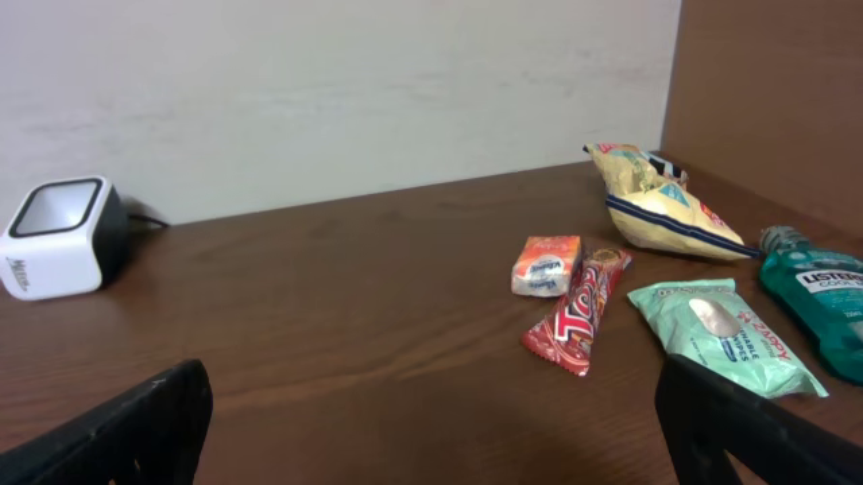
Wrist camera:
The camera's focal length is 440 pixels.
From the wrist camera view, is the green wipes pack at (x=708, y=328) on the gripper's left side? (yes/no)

No.

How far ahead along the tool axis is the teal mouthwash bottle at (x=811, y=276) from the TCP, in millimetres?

233 millimetres.

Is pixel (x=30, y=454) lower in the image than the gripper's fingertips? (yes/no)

Yes.

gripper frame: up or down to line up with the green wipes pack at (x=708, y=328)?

Down.

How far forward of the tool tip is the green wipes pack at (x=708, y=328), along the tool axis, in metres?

0.180 metres.

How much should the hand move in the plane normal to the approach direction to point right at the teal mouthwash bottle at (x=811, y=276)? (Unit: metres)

Right: 0.304 metres, down: 0.098 metres.

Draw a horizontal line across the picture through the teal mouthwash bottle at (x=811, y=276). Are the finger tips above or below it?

Below.

